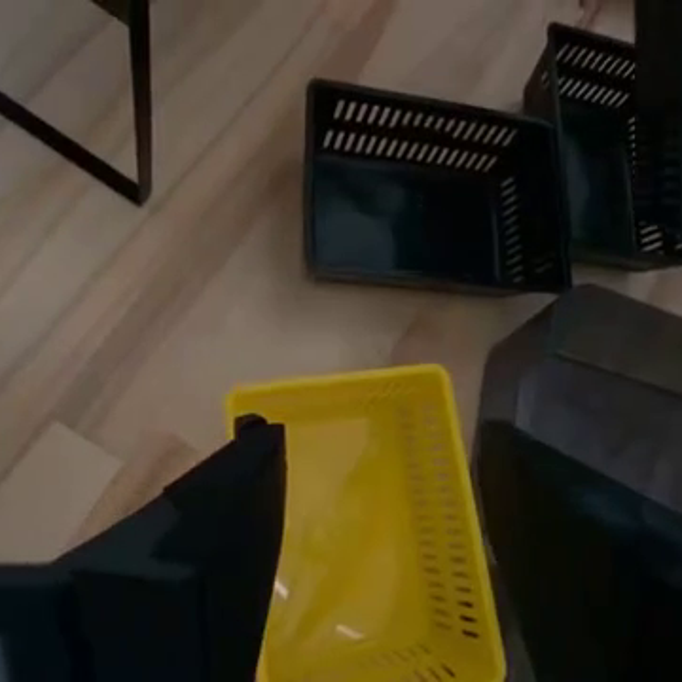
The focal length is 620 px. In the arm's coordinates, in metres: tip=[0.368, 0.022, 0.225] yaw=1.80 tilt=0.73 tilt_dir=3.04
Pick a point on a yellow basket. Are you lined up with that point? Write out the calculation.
Yellow basket: pixel (383, 609)
Spot straight below the gripper: (235, 524)
Error right in the picture ~ 0.081 m
Error up in the picture ~ -0.043 m
Picture right, in the arm's axes = (cos(yaw), sin(yaw)) = (cos(1.80), sin(1.80)) = (-0.227, 0.974)
Picture up, in the arm's axes = (-sin(yaw), cos(yaw)) = (-0.974, -0.227)
Move = error right * picture right + error up * picture up = 0.081 * (-0.227, 0.974) + (-0.043) * (-0.974, -0.227) = (0.023, 0.089) m
New position = tip + move = (0.368, 0.022) + (0.023, 0.089) = (0.391, 0.111) m
Length of the move = sqrt(0.023**2 + 0.089**2) = 0.092 m
Lined up (within 0.02 m)? 0.092 >= 0.02, so no
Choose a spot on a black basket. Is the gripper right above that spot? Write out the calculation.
Black basket: pixel (434, 216)
Spot straight below the gripper: (235, 524)
Error right in the picture ~ 0.117 m
Error up in the picture ~ 0.192 m
Picture right, in the arm's axes = (cos(yaw), sin(yaw)) = (cos(1.80), sin(1.80)) = (-0.227, 0.974)
Picture up, in the arm's axes = (-sin(yaw), cos(yaw)) = (-0.974, -0.227)
Move = error right * picture right + error up * picture up = 0.117 * (-0.227, 0.974) + 0.192 * (-0.974, -0.227) = (-0.214, 0.070) m
New position = tip + move = (0.368, 0.022) + (-0.214, 0.070) = (0.154, 0.092) m
Length of the move = sqrt((-0.214)**2 + 0.070**2) = 0.225 m
Lined up (within 0.02 m)? 0.225 >= 0.02, so no
